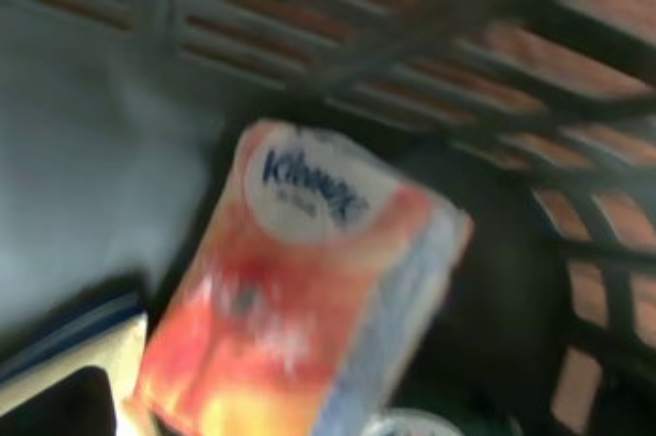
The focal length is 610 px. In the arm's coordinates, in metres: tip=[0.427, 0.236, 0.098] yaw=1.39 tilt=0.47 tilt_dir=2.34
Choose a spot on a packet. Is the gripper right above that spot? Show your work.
Packet: at (310, 296)
Where the gripper would land: (298, 335)
Error right in the picture ≈ 0.002 m
Error up in the picture ≈ 0.009 m
Picture right, in the arm's axes = (cos(yaw), sin(yaw)) = (cos(1.39), sin(1.39)) = (0.180, 0.984)
Picture up, in the arm's axes = (-sin(yaw), cos(yaw)) = (-0.984, 0.180)
Move = error right × picture right + error up × picture up = 0.002 × (0.180, 0.984) + 0.009 × (-0.984, 0.180) = (-0.008, 0.004) m
New position = tip + move = (0.427, 0.236) + (-0.008, 0.004) = (0.419, 0.240) m
Distance to move = √((-0.008)² + 0.004²) = 0.009 m
Lined up (within 0.02 m)? 0.009 < 0.02, so yes
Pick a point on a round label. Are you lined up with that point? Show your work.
Round label: at (317, 189)
Where the gripper would land: (298, 335)
Error right in the picture ≈ 0.006 m
Error up in the picture ≈ 0.031 m
Picture right, in the arm's axes = (cos(yaw), sin(yaw)) = (cos(1.39), sin(1.39)) = (0.180, 0.984)
Picture up, in the arm's axes = (-sin(yaw), cos(yaw)) = (-0.984, 0.180)
Move = error right × picture right + error up × picture up = 0.006 × (0.180, 0.984) + 0.031 × (-0.984, 0.180) = (-0.029, 0.011) m
New position = tip + move = (0.427, 0.236) + (-0.029, 0.011) = (0.398, 0.247) m
Distance to move = √((-0.029)² + 0.011²) = 0.031 m
Lined up (within 0.02 m)? 0.031 ≥ 0.02, so no
